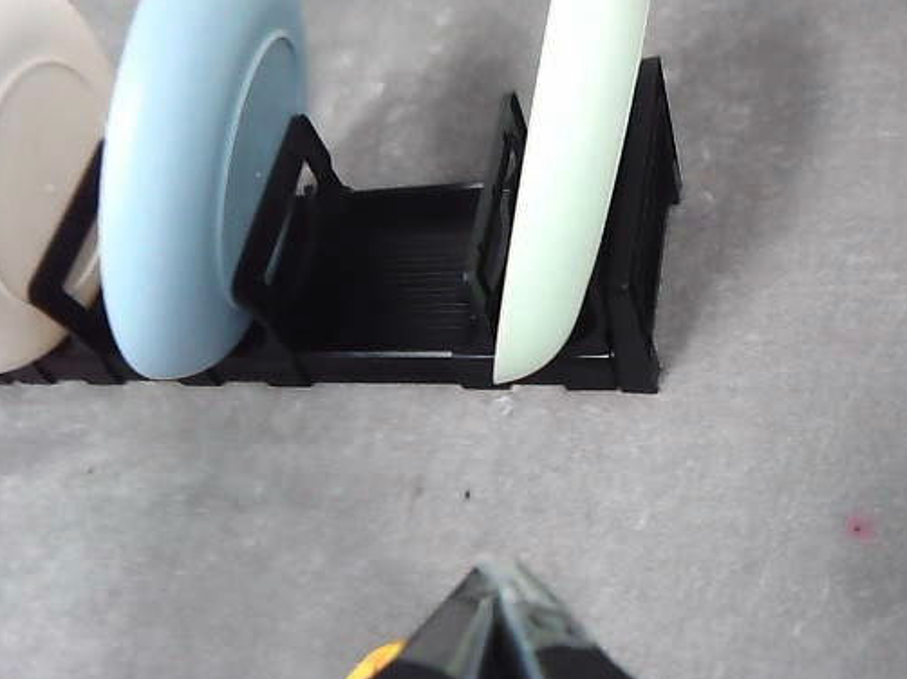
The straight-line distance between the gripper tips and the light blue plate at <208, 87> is 23.2 cm.
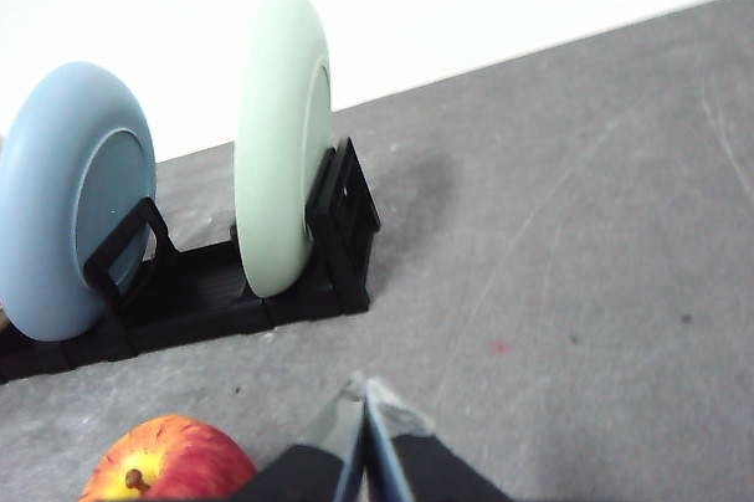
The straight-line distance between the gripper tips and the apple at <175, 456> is 12.0 cm.
